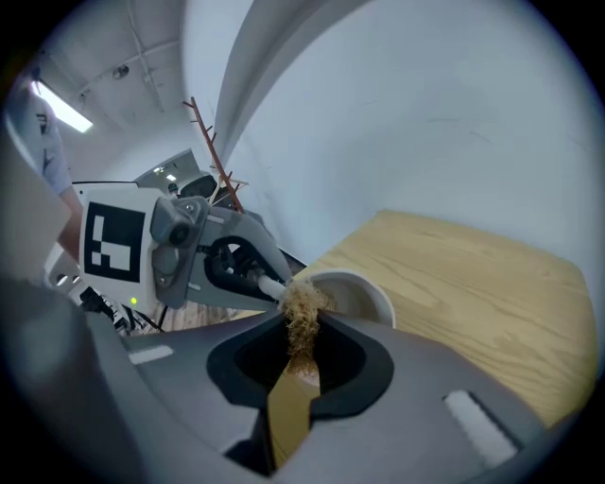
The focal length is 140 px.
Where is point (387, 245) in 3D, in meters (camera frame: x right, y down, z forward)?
(0.182, 0.013, 0.291)

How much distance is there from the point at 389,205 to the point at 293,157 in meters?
0.467

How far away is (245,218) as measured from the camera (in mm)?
126

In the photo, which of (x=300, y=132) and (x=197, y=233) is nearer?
(x=197, y=233)

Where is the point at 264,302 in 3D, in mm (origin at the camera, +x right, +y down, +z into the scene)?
(-41, 63, 135)

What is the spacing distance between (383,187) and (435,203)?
150mm

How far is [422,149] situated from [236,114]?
3.618 feet

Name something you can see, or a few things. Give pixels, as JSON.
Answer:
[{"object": "cup", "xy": [364, 293]}]

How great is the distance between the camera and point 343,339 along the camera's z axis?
0.220ft

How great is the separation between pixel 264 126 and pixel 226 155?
1.096 m

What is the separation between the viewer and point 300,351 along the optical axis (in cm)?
8.7

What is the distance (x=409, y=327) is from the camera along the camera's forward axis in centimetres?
15.0

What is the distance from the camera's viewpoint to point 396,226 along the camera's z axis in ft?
1.077

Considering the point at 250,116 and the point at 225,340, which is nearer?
the point at 225,340

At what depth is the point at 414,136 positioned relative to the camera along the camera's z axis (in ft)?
0.762

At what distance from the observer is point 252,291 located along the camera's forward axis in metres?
0.134

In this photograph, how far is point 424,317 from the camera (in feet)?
0.492
